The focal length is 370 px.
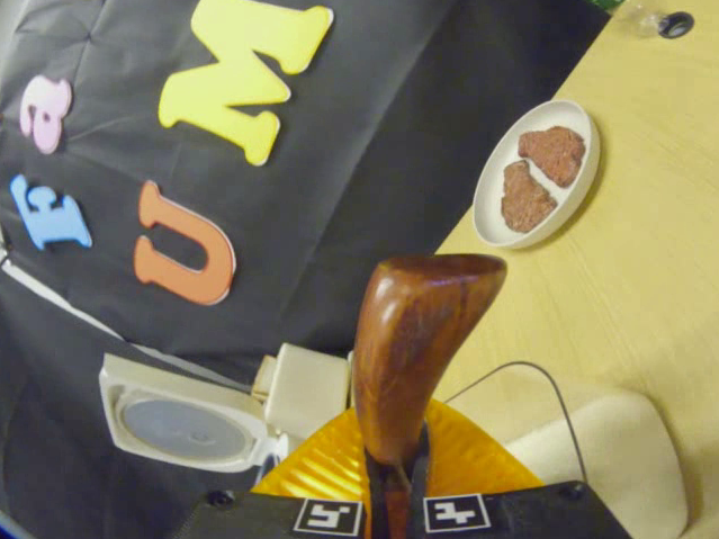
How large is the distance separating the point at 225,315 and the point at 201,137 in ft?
1.61

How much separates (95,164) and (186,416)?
0.71m

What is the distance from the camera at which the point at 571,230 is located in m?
0.30

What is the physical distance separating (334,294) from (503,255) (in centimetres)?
46.4

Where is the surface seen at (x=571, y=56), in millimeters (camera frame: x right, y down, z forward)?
(354, -412, 433)

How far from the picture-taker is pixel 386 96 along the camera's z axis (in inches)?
21.30

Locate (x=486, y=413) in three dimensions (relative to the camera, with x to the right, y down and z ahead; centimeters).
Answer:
(11.7, 15.7, 30.3)

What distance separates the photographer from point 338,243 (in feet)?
2.37

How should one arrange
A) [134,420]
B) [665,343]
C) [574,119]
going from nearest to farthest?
[665,343]
[574,119]
[134,420]

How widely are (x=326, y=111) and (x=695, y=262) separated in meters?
0.59

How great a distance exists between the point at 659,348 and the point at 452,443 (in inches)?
6.93

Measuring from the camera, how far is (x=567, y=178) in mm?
308

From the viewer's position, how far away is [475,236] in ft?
1.62

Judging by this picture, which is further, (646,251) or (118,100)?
(118,100)

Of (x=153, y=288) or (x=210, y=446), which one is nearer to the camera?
(x=210, y=446)

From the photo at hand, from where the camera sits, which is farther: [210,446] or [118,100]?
[118,100]

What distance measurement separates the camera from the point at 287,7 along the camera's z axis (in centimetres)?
45.2

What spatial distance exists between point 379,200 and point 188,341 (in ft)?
2.32

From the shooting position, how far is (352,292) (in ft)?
2.59

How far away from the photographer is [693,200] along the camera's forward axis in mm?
167

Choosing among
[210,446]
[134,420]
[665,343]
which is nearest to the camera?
[665,343]

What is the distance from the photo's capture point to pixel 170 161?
659 millimetres

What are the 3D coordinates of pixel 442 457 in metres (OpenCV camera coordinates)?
(0.023, 0.063, 0.090)
